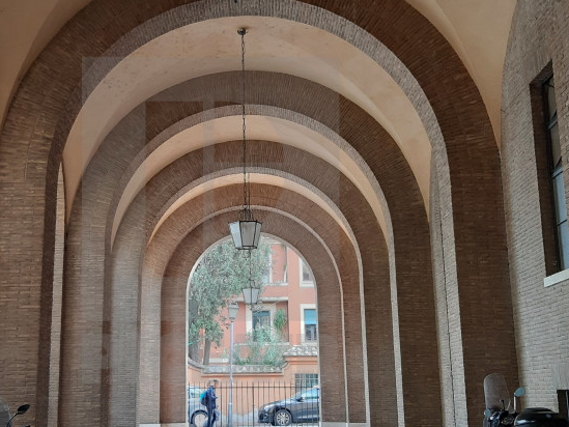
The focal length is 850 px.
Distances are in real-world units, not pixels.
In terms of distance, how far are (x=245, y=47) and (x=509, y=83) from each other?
18.7 feet

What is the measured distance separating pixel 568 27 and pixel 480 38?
363 centimetres

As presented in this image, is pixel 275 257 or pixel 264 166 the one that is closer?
pixel 264 166

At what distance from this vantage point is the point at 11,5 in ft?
30.9

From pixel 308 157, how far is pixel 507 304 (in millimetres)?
9694

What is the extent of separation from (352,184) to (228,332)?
26130 millimetres

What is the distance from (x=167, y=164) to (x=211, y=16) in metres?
8.08

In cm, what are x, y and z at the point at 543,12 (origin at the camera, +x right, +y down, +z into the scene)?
(214, -167, 721)

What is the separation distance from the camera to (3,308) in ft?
31.9

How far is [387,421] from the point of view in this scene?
1862 cm

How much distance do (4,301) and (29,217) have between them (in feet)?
3.32

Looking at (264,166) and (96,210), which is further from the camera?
(264,166)

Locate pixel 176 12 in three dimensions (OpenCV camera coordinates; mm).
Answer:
(-1425, -2654, 11093)

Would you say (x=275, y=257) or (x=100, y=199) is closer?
(x=100, y=199)

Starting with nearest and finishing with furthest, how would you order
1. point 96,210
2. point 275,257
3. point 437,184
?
point 437,184 → point 96,210 → point 275,257

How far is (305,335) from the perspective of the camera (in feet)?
144

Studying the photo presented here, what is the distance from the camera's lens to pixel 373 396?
60.5 ft

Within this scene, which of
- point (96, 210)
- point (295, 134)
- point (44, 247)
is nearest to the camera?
point (44, 247)

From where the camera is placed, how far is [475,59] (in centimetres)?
1044

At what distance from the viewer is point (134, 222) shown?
19003 mm

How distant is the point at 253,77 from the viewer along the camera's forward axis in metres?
15.7

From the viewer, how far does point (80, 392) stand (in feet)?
44.7

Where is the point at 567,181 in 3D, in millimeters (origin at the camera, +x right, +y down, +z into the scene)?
(2188, -254, 6846)
